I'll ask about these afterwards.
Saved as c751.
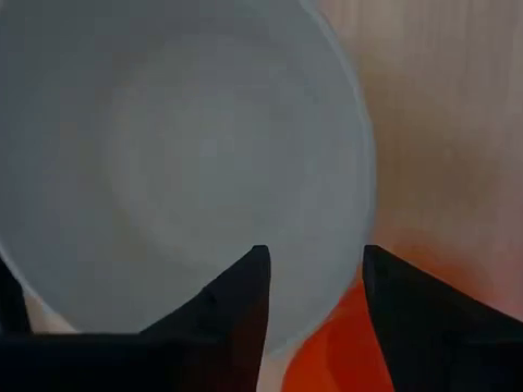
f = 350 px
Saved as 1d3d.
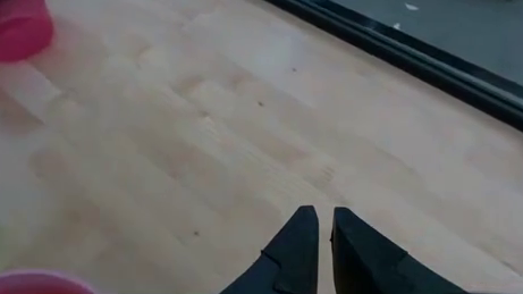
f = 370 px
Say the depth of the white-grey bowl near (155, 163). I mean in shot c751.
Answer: 7.9 in.
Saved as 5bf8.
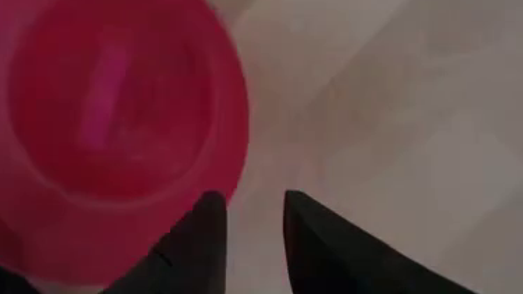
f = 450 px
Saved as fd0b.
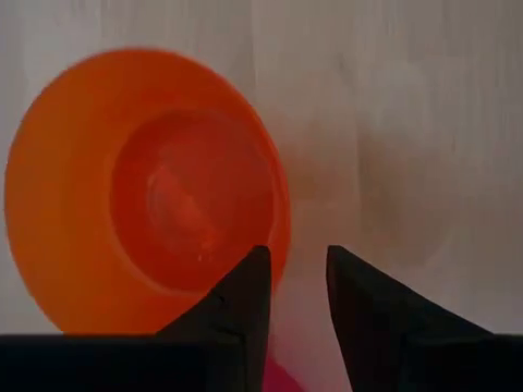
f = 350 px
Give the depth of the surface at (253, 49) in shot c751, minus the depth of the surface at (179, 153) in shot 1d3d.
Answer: -9.9 in.
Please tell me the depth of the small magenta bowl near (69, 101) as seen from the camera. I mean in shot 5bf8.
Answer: 7.3 in.
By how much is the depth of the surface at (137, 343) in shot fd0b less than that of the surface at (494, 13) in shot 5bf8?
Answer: 5.9 in.
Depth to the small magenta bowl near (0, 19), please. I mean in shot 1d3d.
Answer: 20.7 in.
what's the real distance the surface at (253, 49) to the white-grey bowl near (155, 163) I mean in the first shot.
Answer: 3.2 in.
